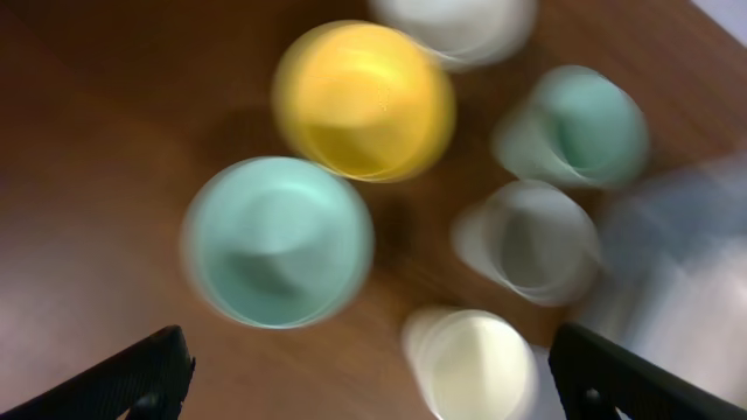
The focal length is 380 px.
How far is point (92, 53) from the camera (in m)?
0.298
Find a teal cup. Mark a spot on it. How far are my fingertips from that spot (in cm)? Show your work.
Where the fingertips would meet: pixel (371, 345), depth: about 9.5 cm
Teal cup: pixel (278, 240), depth: about 31.0 cm
Ahead = object depth - fingertip depth = 31.0 - 9.5 = 21.5 cm
Right of the fingertips: about -7.8 cm
Down from the fingertips: about -0.9 cm
Straight-line distance = sqrt(ahead^2 + right^2 + down^2) = sqrt(21.5^2 + (-7.8)^2 + (-0.9)^2) = 22.9 cm
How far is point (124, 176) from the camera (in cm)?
29.5
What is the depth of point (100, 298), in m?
0.286
